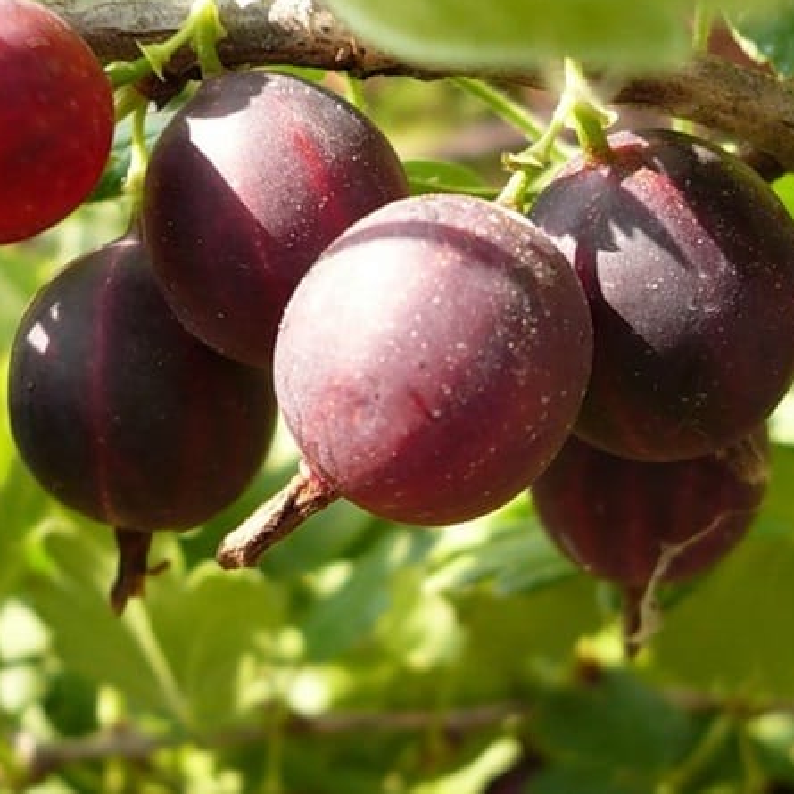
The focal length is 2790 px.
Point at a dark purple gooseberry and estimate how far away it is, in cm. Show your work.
Location: (427, 366)
Endpoints: (252, 562), (537, 231)
Apparent size = sqrt((537 - 252)^2 + (562 - 231)^2) = 437 px
True size: about 2.3 cm
Distance = focal length * true size / apparent size = 2790 * 2.3 / 437 = 14.7 cm
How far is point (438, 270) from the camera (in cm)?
14.7
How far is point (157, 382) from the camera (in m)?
0.165
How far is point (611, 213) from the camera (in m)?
0.158
